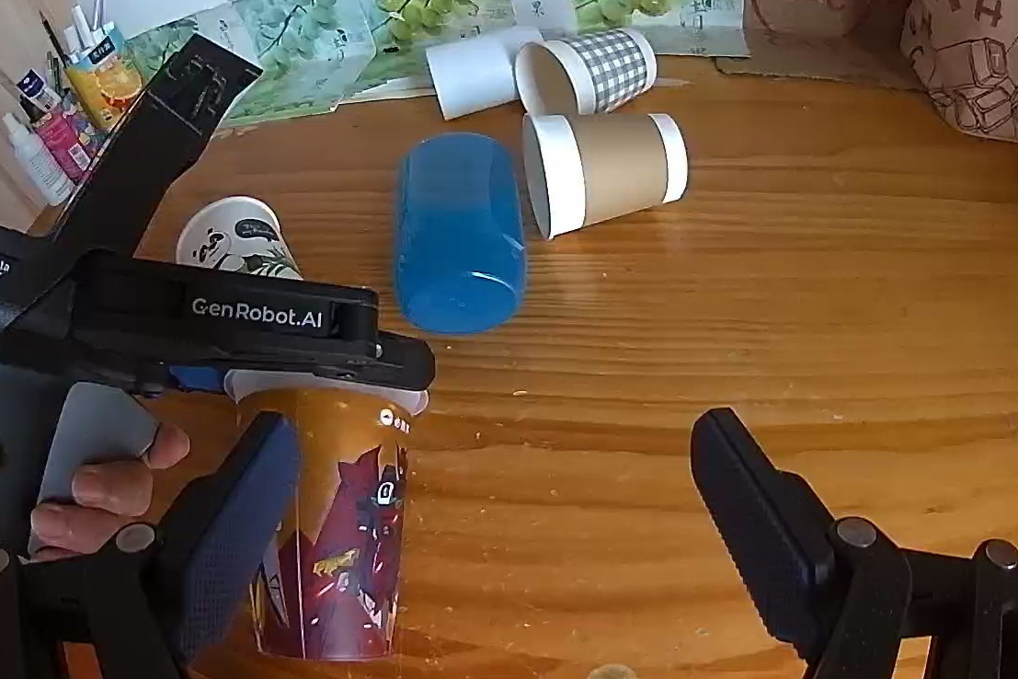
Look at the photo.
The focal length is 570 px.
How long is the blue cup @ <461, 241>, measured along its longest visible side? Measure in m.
That's around 0.111 m.
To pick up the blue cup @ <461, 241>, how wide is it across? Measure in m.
Looks like 0.065 m.
